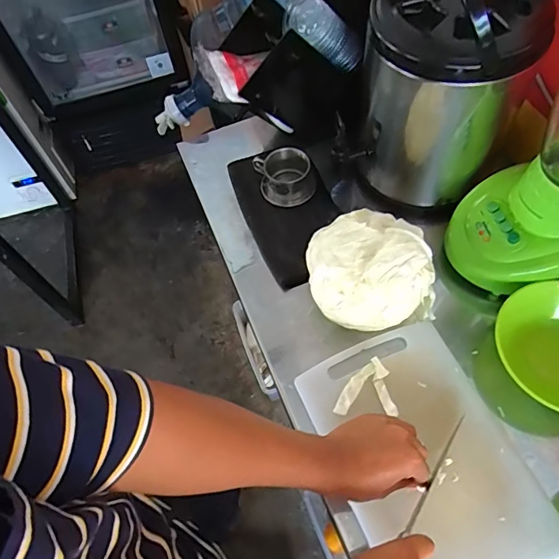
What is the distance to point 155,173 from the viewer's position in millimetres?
1874

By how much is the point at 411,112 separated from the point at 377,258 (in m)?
0.22

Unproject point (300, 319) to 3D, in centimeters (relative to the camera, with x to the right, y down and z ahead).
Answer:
(3.0, 5.8, 65.7)

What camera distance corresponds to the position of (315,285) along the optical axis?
0.61 meters

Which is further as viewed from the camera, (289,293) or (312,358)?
(289,293)

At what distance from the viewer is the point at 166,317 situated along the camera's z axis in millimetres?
1561

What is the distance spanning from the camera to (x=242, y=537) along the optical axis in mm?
1180

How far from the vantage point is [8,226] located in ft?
5.76

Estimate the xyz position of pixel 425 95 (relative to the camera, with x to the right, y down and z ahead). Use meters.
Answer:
(0.193, -0.243, 0.602)

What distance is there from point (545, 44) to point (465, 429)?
1.495 feet

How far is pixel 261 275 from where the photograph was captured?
69.9 centimetres

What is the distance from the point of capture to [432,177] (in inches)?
27.26

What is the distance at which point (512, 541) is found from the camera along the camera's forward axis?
0.50 metres

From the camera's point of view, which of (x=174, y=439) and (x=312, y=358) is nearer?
(x=174, y=439)

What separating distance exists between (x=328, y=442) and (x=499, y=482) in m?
0.23

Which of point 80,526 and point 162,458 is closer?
point 80,526

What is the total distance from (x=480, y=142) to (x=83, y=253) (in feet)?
4.76

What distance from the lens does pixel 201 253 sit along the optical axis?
65.18 inches

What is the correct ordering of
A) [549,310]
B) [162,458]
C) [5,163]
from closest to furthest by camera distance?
1. [162,458]
2. [549,310]
3. [5,163]

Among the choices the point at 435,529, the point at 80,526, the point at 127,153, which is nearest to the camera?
the point at 80,526

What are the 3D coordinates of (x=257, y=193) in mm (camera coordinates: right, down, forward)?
(-37, -144, 766)

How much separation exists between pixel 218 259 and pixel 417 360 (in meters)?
1.11

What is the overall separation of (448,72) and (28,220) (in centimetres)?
169.5
